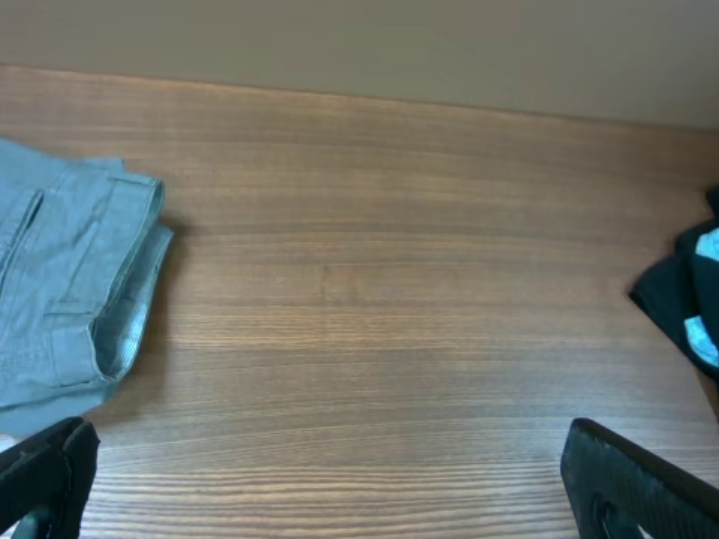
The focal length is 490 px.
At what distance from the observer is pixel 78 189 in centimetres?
45.6

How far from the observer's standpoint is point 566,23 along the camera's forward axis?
633 mm

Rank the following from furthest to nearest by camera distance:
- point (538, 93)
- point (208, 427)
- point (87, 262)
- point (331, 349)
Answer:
point (538, 93)
point (331, 349)
point (208, 427)
point (87, 262)

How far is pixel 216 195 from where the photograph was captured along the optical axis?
1.912 feet

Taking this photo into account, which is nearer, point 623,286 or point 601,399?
point 601,399

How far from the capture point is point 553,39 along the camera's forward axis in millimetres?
655

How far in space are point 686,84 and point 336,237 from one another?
1.961 feet

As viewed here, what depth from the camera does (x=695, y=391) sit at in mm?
613

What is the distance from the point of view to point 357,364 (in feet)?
1.732

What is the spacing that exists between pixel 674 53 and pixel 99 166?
765 millimetres

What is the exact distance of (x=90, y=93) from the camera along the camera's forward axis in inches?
23.91

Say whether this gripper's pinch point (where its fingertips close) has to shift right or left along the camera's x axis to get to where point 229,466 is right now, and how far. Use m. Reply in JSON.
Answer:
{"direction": "left", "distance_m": 0.117}

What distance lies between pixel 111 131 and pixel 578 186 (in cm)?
64.7

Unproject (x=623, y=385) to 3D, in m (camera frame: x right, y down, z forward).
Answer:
(0.315, 0.139, 0.594)

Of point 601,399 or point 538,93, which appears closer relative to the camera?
point 601,399

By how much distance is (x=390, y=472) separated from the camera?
1.595ft

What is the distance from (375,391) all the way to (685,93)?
0.680 metres

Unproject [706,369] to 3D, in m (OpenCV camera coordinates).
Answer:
(0.432, 0.125, 0.626)

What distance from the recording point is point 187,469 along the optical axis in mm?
443

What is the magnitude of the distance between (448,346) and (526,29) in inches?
16.55

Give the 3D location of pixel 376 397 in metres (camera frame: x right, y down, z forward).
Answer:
(0.018, 0.136, 0.517)

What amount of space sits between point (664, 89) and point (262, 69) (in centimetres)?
60.6

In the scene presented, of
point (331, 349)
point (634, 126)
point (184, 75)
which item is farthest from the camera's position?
point (634, 126)

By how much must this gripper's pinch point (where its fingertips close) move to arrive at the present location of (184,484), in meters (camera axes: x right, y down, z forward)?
(-0.155, 0.165, 0.343)

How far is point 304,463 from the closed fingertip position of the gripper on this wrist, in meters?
0.409

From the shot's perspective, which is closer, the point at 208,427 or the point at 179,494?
the point at 179,494

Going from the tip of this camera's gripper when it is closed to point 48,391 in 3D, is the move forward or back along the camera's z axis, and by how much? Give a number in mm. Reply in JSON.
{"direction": "forward", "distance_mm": 286}
